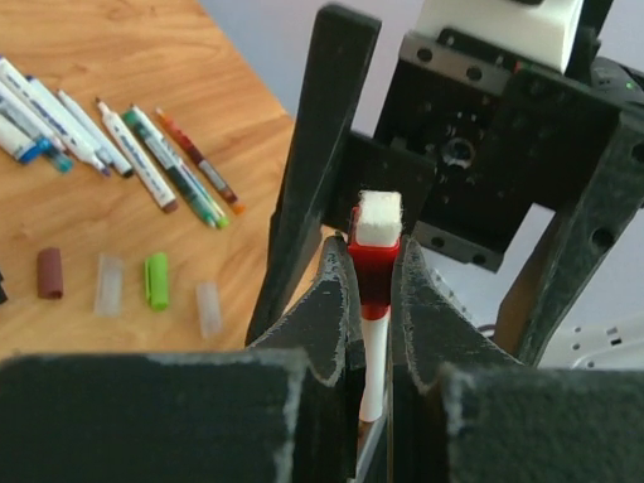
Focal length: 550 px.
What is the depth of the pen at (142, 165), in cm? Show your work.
Actual span ≈ 11.1 cm
Edge pixels: (96, 98), (173, 210)
Span in pixels = sqrt((173 - 96)^2 + (210 - 98)^2) = 136 px
Depth = focal length * actual span / span in pixels = 550 * 11.1 / 136 = 44.9 cm
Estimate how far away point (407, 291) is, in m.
0.10
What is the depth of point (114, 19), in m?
0.53
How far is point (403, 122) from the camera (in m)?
0.22
